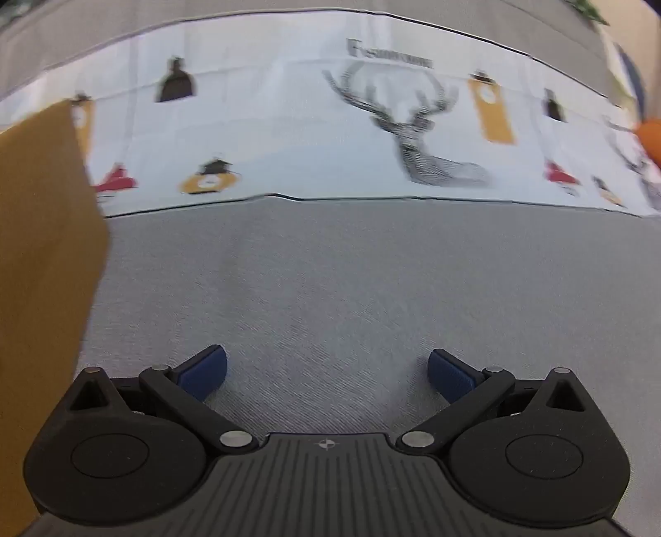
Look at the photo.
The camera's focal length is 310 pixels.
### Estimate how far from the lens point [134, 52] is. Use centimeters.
25.6 cm or so.

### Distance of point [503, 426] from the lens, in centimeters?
5.6 cm, roughly.

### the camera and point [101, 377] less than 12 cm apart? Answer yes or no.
Yes

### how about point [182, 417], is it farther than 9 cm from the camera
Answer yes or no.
No

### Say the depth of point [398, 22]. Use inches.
It's about 11.3 in away.

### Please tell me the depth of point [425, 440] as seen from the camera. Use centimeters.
5.7 cm.

